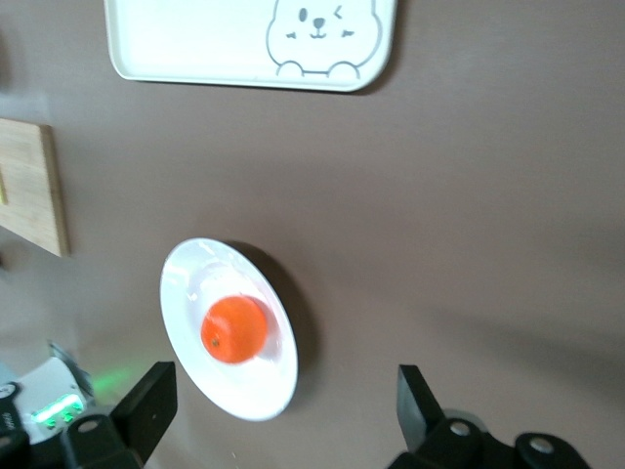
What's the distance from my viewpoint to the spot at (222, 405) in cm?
48.4 cm
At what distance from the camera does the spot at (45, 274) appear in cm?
81.5 cm
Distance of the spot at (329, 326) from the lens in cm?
39.2 cm
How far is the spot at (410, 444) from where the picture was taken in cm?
12.9 cm
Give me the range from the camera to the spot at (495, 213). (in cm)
27.6 cm
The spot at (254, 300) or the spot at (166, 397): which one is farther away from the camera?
The spot at (254, 300)
